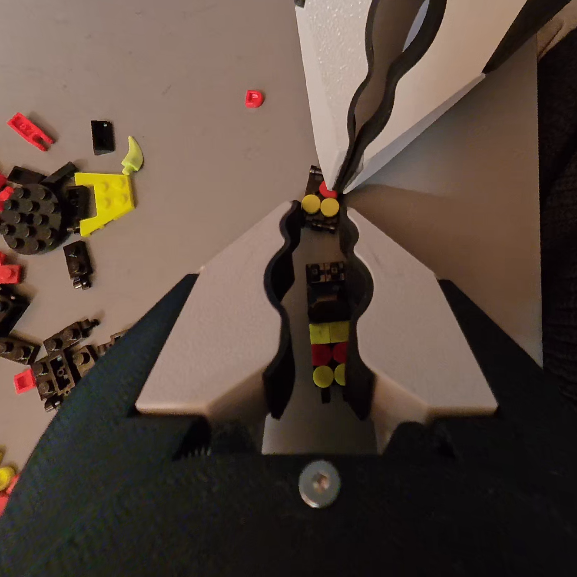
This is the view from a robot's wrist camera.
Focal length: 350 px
The distance from the camera to the build near 322,211 is 144 mm.
Between the point at 343,86 and the point at 58,166, the lens is nearest to the point at 343,86.
The camera sees the point at 574,187 at a depth of 125 mm.
The depth of the point at 262,193 is 158 mm.
Going straight from the point at 452,413 to the build near 322,211 covers 98 mm.
